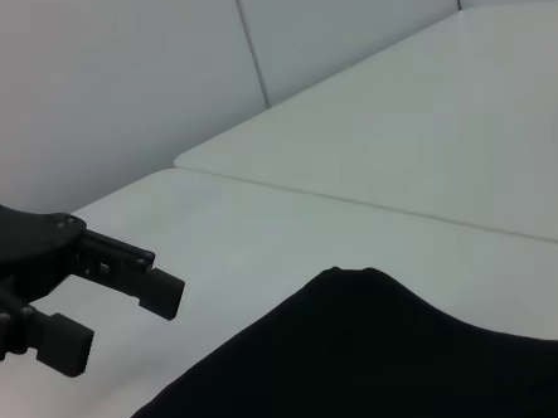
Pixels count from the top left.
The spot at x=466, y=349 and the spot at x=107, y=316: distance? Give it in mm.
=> roughly 284 mm
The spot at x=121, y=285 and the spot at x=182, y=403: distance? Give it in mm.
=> roughly 77 mm
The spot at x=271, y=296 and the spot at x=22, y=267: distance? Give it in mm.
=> roughly 190 mm
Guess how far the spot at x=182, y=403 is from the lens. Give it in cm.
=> roughly 45 cm
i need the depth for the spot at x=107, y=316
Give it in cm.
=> roughly 59 cm
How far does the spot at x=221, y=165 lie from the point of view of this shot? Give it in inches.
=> roughly 33 in
